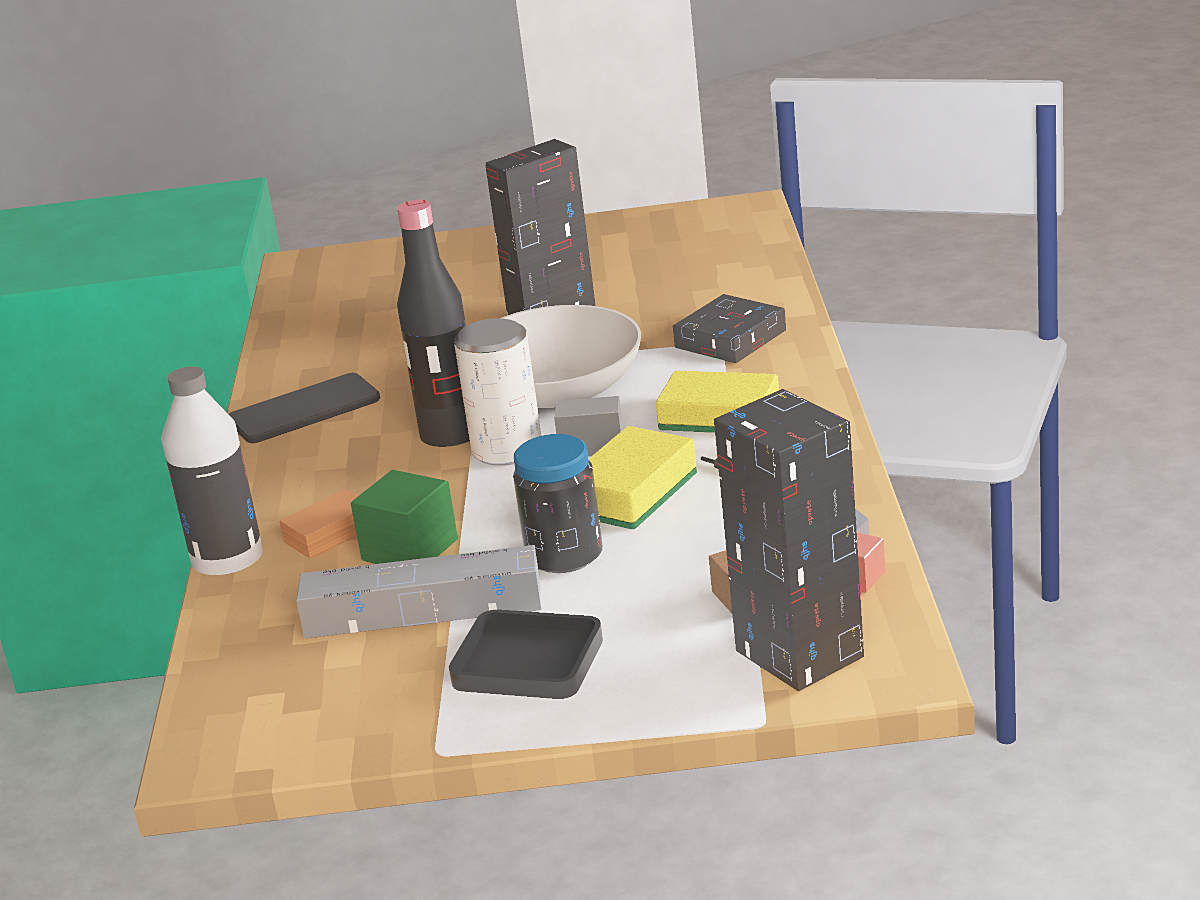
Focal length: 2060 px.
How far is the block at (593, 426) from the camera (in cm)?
187.3
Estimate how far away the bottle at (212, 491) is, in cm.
180.6
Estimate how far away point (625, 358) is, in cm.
194.3
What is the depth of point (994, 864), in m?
2.725
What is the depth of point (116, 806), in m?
3.054
